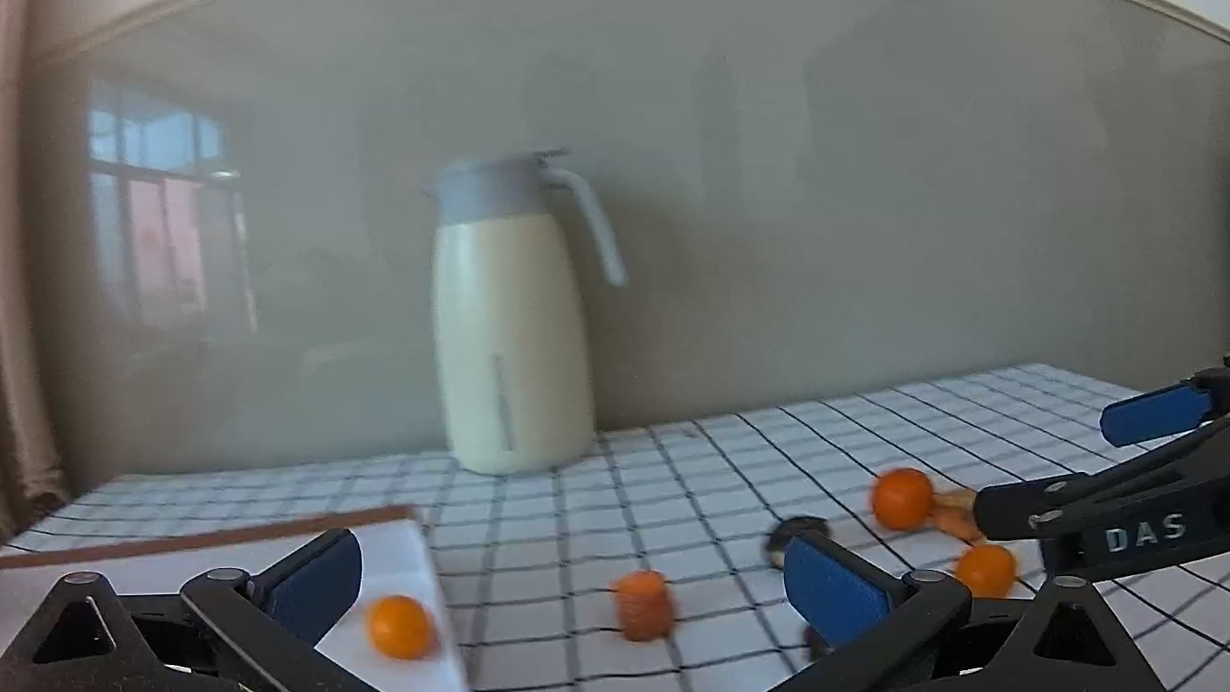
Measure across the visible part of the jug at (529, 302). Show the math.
Real size ~ 26.6 cm
Endpoints: (529, 154), (529, 470)
Size in the image = 470 - 154 = 316 px
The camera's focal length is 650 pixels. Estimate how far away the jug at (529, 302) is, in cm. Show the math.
Depth = focal length * real size / size in the image = 650 * 26.6 / 316 = 54.7 cm
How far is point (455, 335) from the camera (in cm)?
53.6
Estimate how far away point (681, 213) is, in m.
0.637
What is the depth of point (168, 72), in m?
0.581
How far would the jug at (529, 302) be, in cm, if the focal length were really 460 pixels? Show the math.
Depth = focal length * real size / size in the image = 460 * 26.6 / 316 = 38.7 cm
